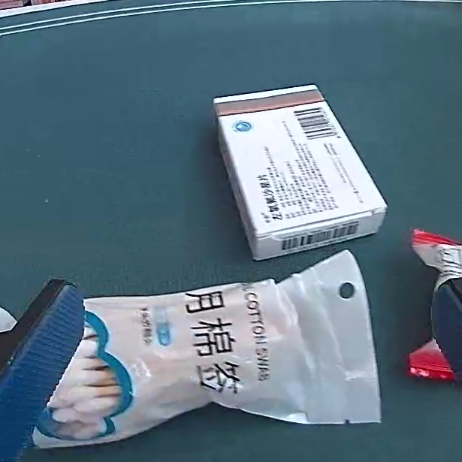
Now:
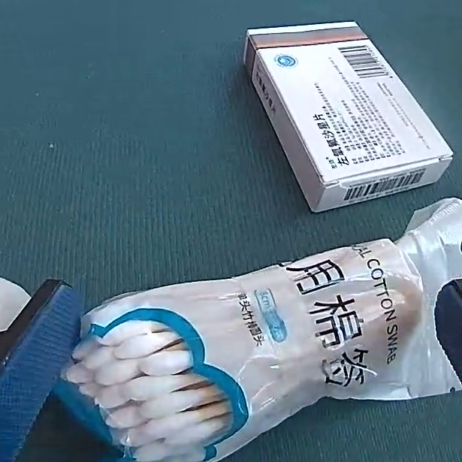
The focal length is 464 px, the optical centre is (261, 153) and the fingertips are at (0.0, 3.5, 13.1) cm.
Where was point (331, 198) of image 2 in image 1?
[266, 249]
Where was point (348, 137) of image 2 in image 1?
[285, 195]
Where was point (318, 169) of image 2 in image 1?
[254, 223]
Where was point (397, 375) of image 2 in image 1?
[288, 399]
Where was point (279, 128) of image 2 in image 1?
[234, 187]
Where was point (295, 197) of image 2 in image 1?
[241, 248]
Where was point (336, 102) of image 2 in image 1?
[281, 163]
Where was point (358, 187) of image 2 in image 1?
[292, 239]
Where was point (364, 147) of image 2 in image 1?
[299, 203]
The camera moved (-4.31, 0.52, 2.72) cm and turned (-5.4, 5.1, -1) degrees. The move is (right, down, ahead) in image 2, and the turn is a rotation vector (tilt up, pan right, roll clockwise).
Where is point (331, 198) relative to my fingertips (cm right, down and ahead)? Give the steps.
Match in image 1: (266, 249)
Lens distortion: small
With the camera's turn undone = (266, 249) rotated by (5.4, -5.1, 1) degrees = (224, 204)
Parallax in x = 224 - 331 = -107 px
Pixels from centre = 224 - 261 = -37 px
Depth = (focal length * move right - pixels from centre * move ahead) / parallax = (464 * (-4.31) - (-37) * 2.72) / (-107) = (-1999.84 - (-100.64)) / (-107) = -1899.2 / (-107) = 17.7 cm
Right of the camera = (x - centre x) * depth / focal length = (331 - 261) * 17.7 / 464 = 2.7 cm
Down from the camera = (y - centre y) * depth / focal length = (198 - 153) * 17.7 / 464 = 1.7 cm
From the fingertips = (right, down, depth) - fingertips = (2.7, 1.7, 17.7) - (0.0, 3.5, 13.1) = (2.7, -1.8, 4.6) cm
Between the fingers? no
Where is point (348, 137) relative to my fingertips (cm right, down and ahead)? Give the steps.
Match in image 1: (285, 195)
Lens distortion: small
With the camera's turn undone = (285, 195) rotated by (5.4, -5.1, 1) degrees = (243, 151)
Parallax in x = 243 - 348 = -105 px
Pixels from centre = 243 - 261 = -18 px
Depth = (focal length * move right - pixels from centre * move ahead) / parallax = (464 * (-4.31) - (-18) * 2.72) / (-105) = (-1999.84 - (-48.96)) / (-105) = -1950.88 / (-105) = 18.6 cm
Right of the camera = (x - centre x) * depth / focal length = (348 - 261) * 18.6 / 464 = 3.5 cm
Down from the camera = (y - centre y) * depth / focal length = (137 - 153) * 18.6 / 464 = -0.6 cm
From the fingertips = (right, down, depth) - fingertips = (3.5, -0.6, 18.6) - (0.0, 3.5, 13.1) = (3.5, -4.1, 5.5) cm
Between the fingers? no
